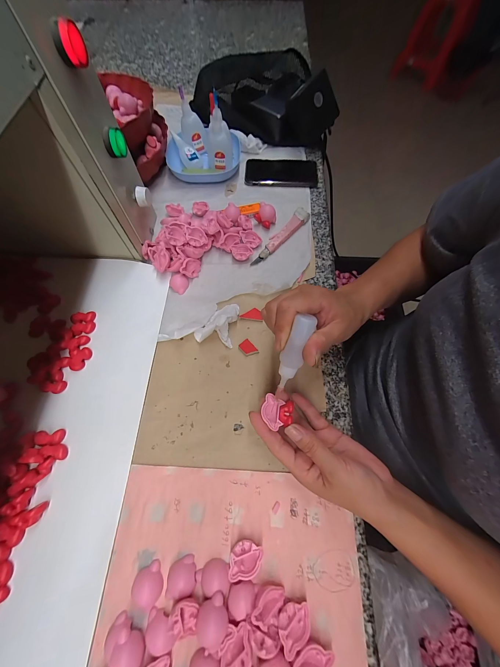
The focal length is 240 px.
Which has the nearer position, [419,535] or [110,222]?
[419,535]

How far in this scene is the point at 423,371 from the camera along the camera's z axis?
0.253m

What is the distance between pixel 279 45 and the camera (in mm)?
742

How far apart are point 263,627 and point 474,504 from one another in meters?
0.212

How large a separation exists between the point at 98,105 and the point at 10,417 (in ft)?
1.192

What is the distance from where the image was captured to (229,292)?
37.1 cm

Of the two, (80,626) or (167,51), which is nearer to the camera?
(80,626)

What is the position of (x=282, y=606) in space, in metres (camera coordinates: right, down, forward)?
(0.030, 0.256, 0.228)

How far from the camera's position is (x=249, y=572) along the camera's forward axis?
23.6 cm

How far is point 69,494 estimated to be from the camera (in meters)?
0.264

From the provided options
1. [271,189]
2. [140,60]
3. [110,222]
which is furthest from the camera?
[140,60]

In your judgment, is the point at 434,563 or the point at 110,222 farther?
the point at 110,222

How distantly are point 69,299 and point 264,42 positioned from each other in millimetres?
949

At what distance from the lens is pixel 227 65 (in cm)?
49.7

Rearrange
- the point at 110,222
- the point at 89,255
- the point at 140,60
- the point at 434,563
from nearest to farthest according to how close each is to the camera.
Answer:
the point at 434,563 < the point at 110,222 < the point at 89,255 < the point at 140,60

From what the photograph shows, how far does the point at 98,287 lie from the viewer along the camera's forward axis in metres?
0.361

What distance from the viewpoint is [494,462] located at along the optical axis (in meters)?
0.185

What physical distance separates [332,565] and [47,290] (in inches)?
19.19

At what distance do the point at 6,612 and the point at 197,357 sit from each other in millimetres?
289

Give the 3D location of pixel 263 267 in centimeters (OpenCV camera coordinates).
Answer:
(2.1, -10.6, 38.9)

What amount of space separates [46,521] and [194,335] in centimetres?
24.9

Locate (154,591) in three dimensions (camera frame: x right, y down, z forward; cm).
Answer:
(-9.2, 24.9, 23.5)

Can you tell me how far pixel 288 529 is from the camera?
0.842 feet
